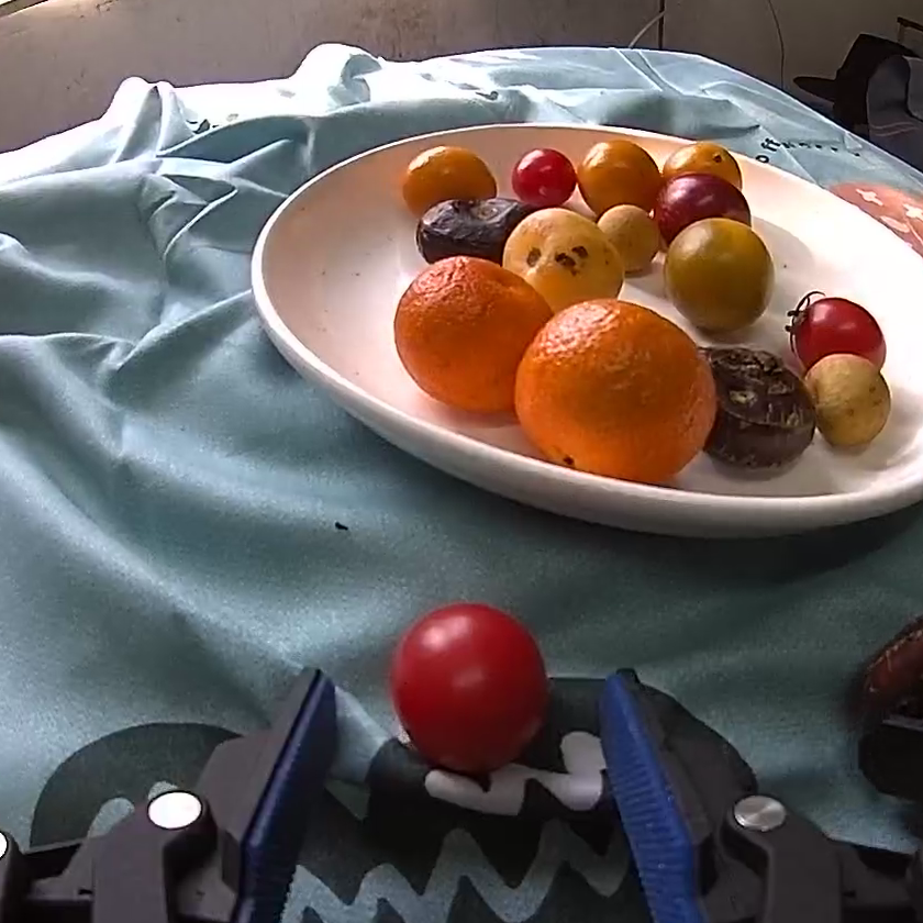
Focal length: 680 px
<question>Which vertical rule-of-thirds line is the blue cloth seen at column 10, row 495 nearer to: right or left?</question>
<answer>Left.</answer>
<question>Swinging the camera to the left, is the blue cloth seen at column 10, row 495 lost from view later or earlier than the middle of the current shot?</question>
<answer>Later.</answer>
